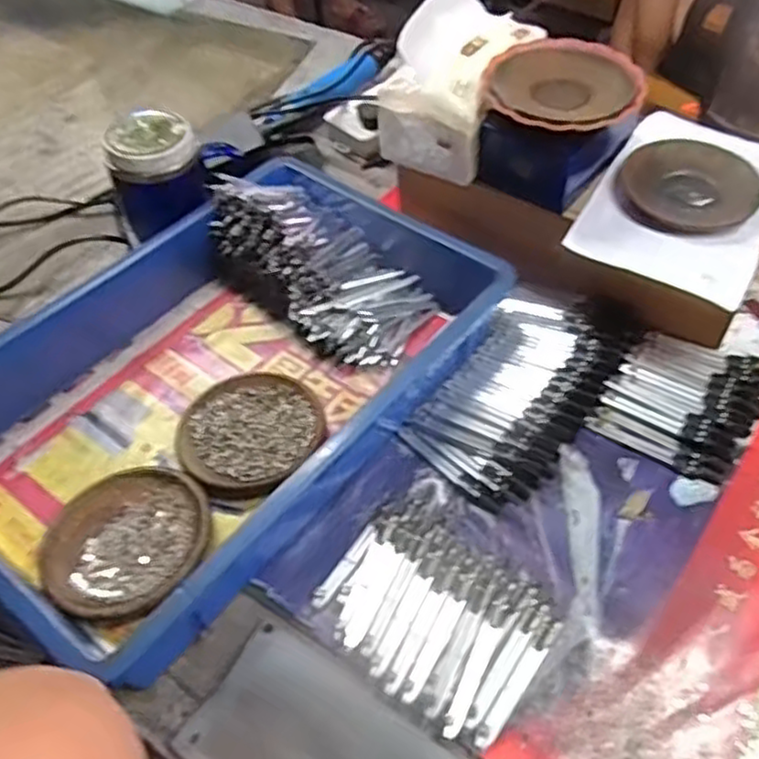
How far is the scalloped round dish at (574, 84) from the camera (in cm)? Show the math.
Edge pixels: (482, 84), (645, 84)
Actual size ≈ 13.8 cm
Apparent size = 645 - 482 = 163 px
Focal length ≈ 710 px
Distance = focal length * actual size / apparent size = 710 * 13.8 / 163 = 60.1 cm
